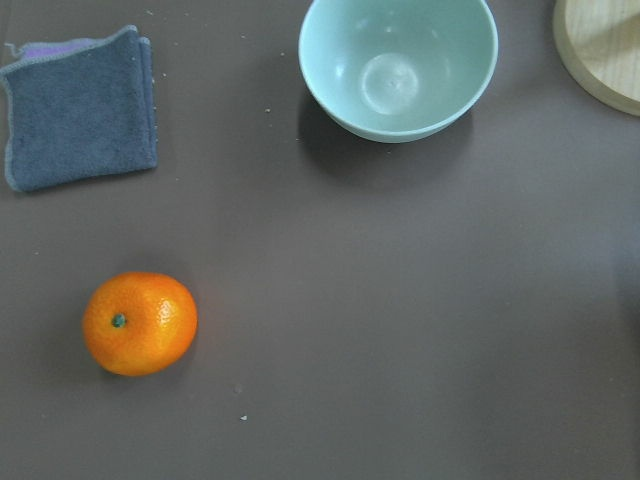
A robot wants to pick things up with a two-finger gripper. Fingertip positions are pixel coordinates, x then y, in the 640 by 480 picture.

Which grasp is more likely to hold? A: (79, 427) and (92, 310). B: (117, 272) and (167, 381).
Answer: B

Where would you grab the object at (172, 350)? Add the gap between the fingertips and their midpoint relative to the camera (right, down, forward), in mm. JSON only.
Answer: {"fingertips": [[139, 389], [152, 260]], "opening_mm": 90, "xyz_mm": [-124, 60, 328]}

